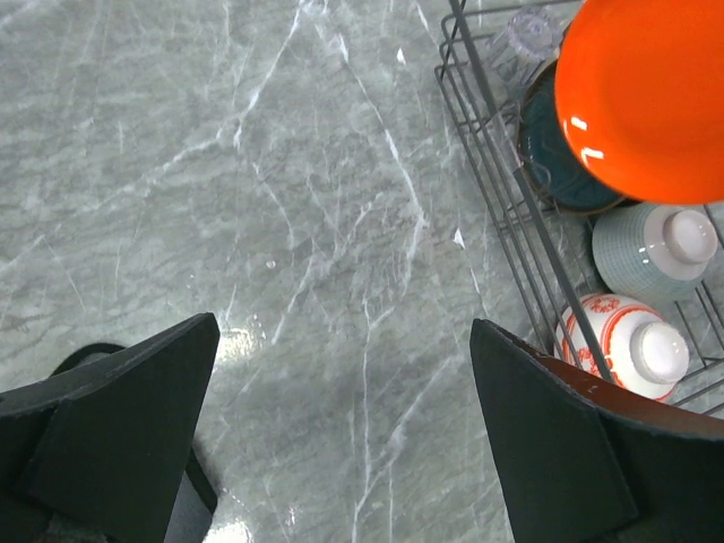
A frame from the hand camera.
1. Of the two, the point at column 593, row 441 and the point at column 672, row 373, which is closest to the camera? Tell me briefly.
The point at column 593, row 441.
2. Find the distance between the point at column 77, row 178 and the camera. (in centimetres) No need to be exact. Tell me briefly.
Close to 36 centimetres.
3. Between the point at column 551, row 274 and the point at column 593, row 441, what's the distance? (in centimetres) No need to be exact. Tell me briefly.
Estimated: 40 centimetres.
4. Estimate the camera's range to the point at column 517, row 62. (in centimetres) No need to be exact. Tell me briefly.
Depth: 39 centimetres.
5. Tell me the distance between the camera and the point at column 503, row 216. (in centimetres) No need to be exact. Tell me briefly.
That's 42 centimetres.
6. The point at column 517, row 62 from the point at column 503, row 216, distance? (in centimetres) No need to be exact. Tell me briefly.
Estimated: 14 centimetres.
